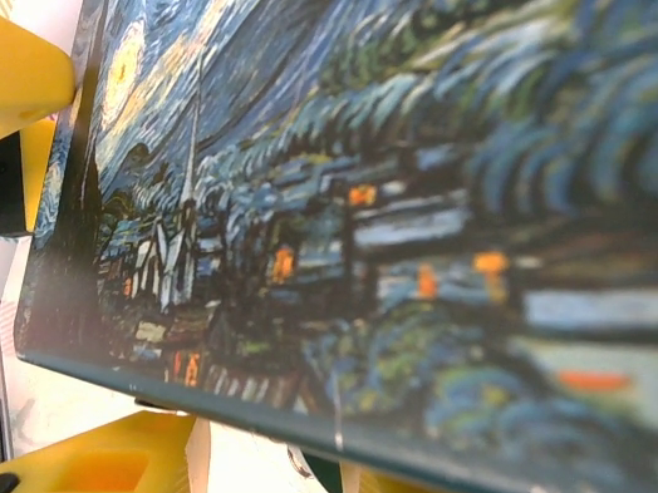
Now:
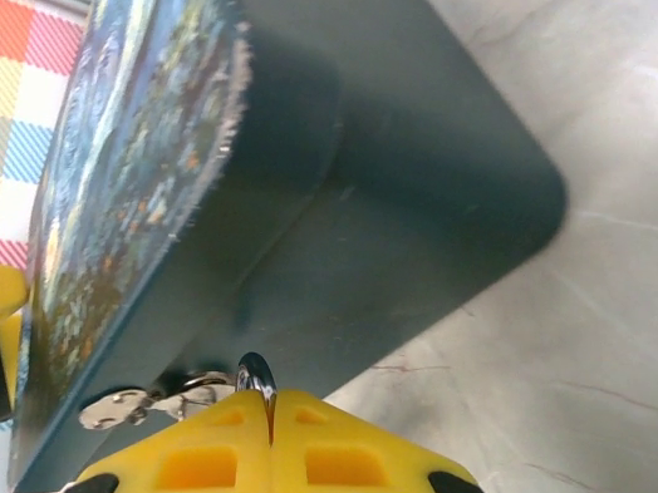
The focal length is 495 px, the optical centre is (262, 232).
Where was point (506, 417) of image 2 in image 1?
out of view
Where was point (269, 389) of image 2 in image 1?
moved
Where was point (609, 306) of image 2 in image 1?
out of view
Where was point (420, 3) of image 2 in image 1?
out of view
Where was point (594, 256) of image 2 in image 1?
out of view
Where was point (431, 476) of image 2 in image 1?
on the gripper
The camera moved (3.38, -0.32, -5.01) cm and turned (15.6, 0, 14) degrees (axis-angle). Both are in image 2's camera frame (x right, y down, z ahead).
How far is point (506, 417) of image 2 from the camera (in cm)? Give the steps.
Same point in image 1: out of view, so can't triangulate
Estimated depth ~ 10.0 cm
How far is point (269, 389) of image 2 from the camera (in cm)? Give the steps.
Same point in image 1: it moved, so can't triangulate
Estimated depth ~ 9.1 cm
